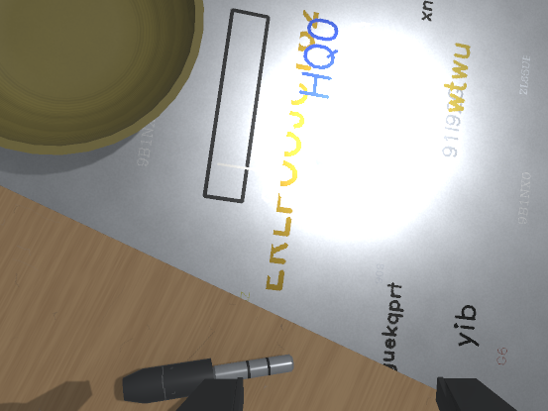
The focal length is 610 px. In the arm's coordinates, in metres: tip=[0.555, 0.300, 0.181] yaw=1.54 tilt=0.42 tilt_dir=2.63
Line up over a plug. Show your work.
Plug: at (192, 374)
Where the gripper would land: (257, 313)
Gap right in the image ≈ -0.025 m
Gap up in the image ≈ -0.019 m
Image right, in the arm's axes = (cos(yaw), sin(yaw)) = (cos(1.54), sin(1.54)) = (0.031, 1.000)
Image up, in the arm's axes = (-sin(yaw), cos(yaw)) = (-1.000, 0.031)
Move = gap right × image right + gap up × image up = -0.025 × (0.031, 1.000) + (-0.019) × (-1.000, 0.031) = (0.018, -0.026) m
Target = tip + move = (0.555, 0.300) + (0.018, -0.026) = (0.573, 0.274) m
Distance to move = √(0.018² + (-0.026)²) = 0.032 m
Lined up to begin with (within 0.02 m)? 0.032 ≥ 0.02, so no
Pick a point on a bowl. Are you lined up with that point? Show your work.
Bowl: at (48, 34)
Where the gripper would land: (257, 313)
Gap right in the image ≈ -0.078 m
Gap up in the image ≈ 0.105 m
Image right, in the arm's axes = (cos(yaw), sin(yaw)) = (cos(1.54), sin(1.54)) = (0.031, 1.000)
Image up, in the arm's axes = (-sin(yaw), cos(yaw)) = (-1.000, 0.031)
Move = gap right × image right + gap up × image up = -0.078 × (0.031, 1.000) + 0.105 × (-1.000, 0.031) = (-0.107, -0.075) m
Target = tip + move = (0.555, 0.300) + (-0.107, -0.075) = (0.448, 0.225) m
Distance to move = √((-0.107)² + (-0.075)²) = 0.131 m
Lined up (within 0.02 m)? 0.131 ≥ 0.02, so no
